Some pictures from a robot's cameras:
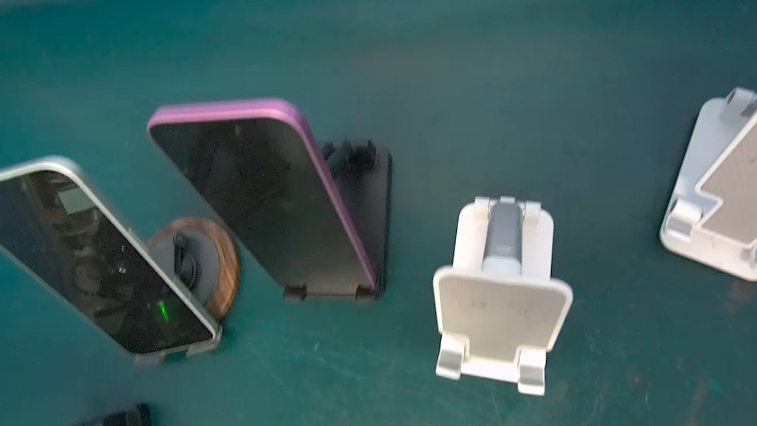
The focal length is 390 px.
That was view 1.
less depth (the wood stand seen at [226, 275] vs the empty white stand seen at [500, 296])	empty white stand
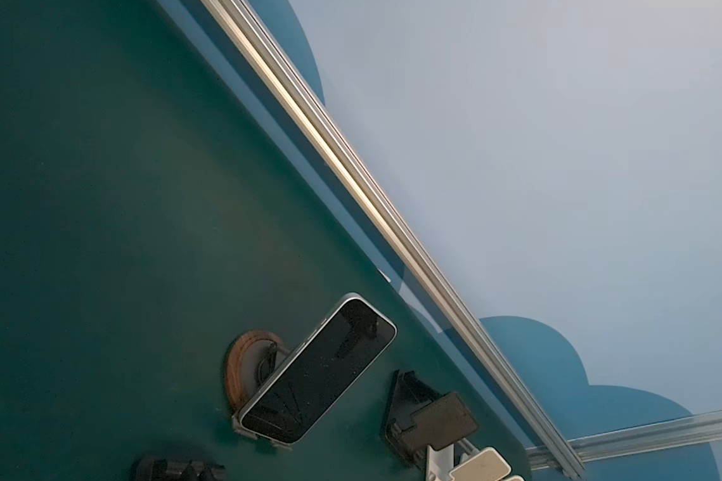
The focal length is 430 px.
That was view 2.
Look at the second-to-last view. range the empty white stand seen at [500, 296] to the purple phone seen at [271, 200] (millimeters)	122
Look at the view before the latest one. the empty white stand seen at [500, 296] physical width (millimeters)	66
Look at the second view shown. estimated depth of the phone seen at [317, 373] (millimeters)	357
